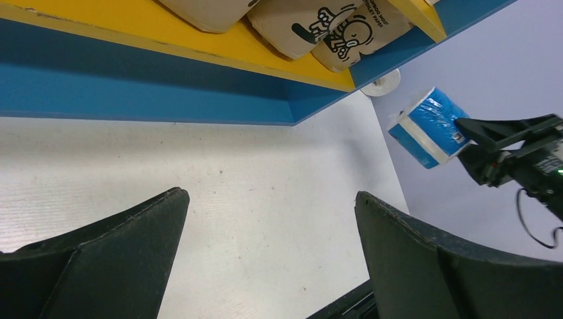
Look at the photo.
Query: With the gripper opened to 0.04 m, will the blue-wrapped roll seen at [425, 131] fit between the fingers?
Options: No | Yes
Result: No
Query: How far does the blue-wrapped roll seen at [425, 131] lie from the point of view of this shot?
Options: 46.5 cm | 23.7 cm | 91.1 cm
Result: 46.5 cm
